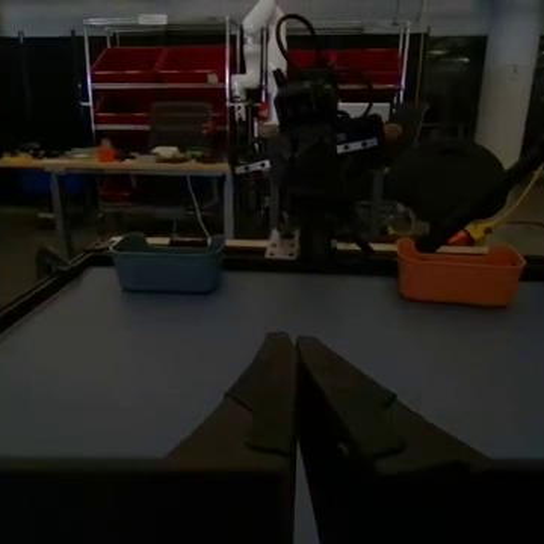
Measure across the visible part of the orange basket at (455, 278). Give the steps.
True span ≈ 14.1 cm
Opposite edges: (399, 269), (518, 277)
Apparent span = √((518 - 399)² + (277 - 269)²) = 119 px
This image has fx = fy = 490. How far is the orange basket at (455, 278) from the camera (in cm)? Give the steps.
Depth = focal length · true span / apparent span = 490 · 14.1 / 119 = 58.1 cm
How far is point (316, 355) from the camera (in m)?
0.094
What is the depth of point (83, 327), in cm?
57.7
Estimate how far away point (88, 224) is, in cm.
368.2
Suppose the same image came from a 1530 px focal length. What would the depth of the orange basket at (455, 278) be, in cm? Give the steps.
Depth = focal length · true span / apparent span = 1530 · 14.1 / 119 = 181.3 cm
